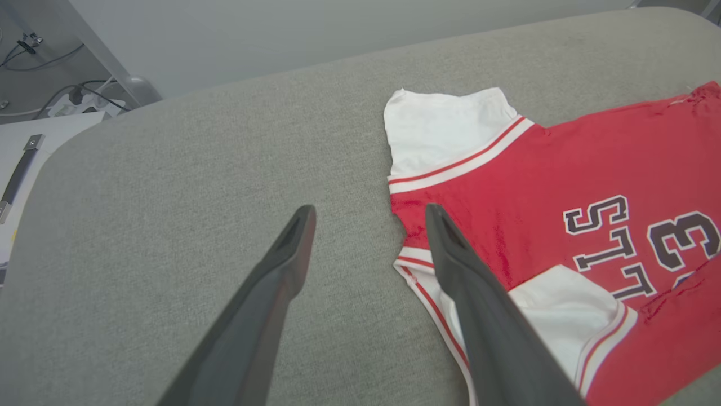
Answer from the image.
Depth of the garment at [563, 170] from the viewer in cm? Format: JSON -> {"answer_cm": 26.2}
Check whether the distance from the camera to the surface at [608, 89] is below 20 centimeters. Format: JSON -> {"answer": false}
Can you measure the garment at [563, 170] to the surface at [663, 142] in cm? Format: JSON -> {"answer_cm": 14.0}
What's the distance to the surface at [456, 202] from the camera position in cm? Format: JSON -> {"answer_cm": 24.2}
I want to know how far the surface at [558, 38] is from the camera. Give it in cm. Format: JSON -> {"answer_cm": 38.8}
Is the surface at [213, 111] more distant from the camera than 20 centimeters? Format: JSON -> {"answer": true}
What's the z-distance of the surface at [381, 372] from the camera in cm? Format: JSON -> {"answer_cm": 19.4}
